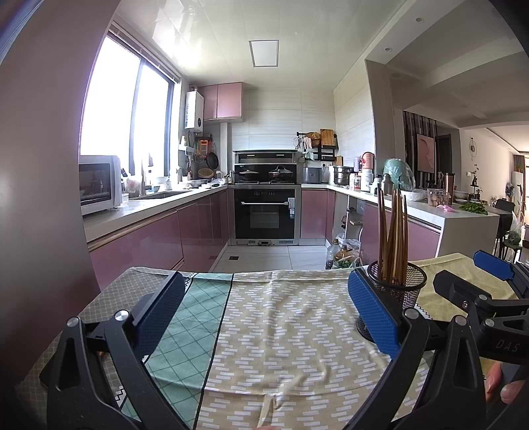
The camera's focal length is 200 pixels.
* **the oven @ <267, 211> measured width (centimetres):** 83
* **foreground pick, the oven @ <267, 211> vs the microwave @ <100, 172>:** microwave
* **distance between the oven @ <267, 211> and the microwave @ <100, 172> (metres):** 2.04
